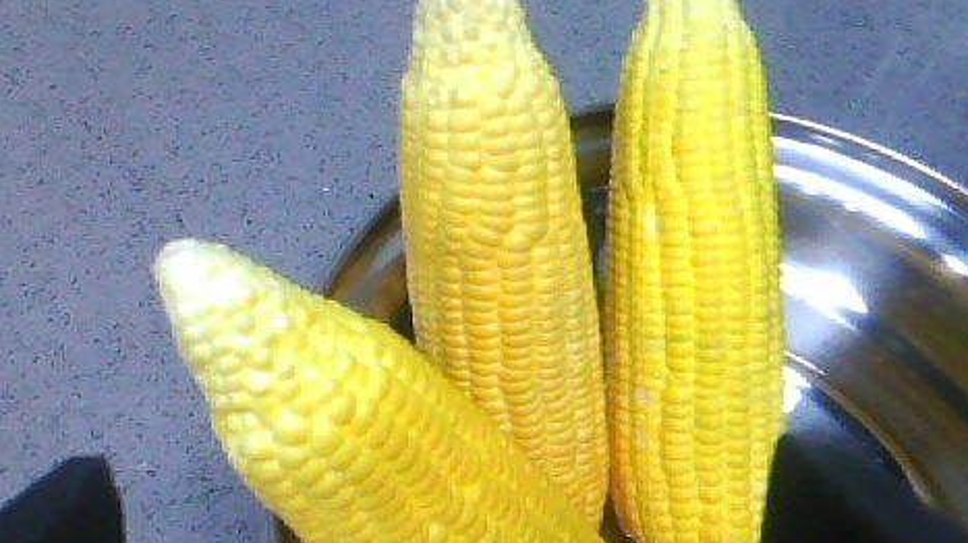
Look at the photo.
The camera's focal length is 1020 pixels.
### With the corn as the fixed target, is the pot seen at (958, 359) moved down or up in the image?
down

### quick one: does the pot seen at (958, 359) have to move left or right to line up with the gripper?
left

### Toward the pot seen at (958, 359): must the corn shift left or right in the frame?
right

### Is the corn farther from or closer to the camera than the pot seen at (958, 359)? State which.
closer

